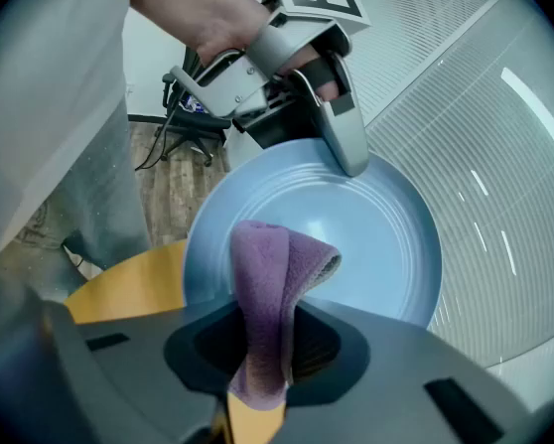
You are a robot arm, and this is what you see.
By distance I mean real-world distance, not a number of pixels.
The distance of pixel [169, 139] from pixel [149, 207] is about seventy-four centimetres.
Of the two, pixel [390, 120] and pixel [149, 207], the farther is pixel [149, 207].
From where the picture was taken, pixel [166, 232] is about eighty-four centimetres away.
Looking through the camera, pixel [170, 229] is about eighty-six centimetres away.
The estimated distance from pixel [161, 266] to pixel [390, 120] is eighty-two centimetres.
